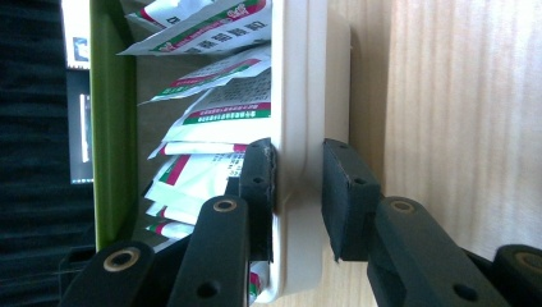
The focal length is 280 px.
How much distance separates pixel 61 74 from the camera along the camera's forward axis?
158.8 centimetres

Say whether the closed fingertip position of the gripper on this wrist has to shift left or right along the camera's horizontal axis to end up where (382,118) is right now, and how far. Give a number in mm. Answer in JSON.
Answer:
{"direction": "right", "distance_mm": 44}

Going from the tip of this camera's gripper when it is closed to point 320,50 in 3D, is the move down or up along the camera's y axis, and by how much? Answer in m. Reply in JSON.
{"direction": "up", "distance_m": 0.044}

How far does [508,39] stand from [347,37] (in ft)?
0.237

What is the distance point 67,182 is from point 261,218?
1.983m

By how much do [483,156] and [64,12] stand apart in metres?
2.068

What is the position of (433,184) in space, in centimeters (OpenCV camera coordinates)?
(6.4, 1.2, 10.8)

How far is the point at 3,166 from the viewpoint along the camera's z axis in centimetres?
154.5

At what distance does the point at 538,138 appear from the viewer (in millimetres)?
77

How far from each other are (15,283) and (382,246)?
2283mm

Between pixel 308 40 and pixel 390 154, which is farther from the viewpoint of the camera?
pixel 390 154

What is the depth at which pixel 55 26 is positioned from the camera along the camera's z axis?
1.573 m

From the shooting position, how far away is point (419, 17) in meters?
0.112

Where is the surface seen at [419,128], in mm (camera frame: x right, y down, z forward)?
(61, -10, 114)

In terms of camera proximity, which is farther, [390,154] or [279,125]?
[390,154]

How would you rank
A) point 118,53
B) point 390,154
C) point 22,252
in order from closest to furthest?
point 390,154 → point 118,53 → point 22,252

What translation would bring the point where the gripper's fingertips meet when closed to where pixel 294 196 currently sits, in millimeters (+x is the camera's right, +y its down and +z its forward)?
(-2, 7, -18)

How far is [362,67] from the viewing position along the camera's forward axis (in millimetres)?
143

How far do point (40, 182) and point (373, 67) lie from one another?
6.664ft

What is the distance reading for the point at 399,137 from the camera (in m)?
0.124

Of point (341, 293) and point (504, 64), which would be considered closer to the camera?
point (504, 64)

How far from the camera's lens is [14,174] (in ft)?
5.126

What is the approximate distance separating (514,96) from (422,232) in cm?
5.6

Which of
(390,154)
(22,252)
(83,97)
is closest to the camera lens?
(390,154)

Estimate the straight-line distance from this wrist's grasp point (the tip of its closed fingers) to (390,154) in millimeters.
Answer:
49

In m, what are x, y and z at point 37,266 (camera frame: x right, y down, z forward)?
(-1.396, 0.675, 1.647)

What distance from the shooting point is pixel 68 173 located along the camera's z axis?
1.635m
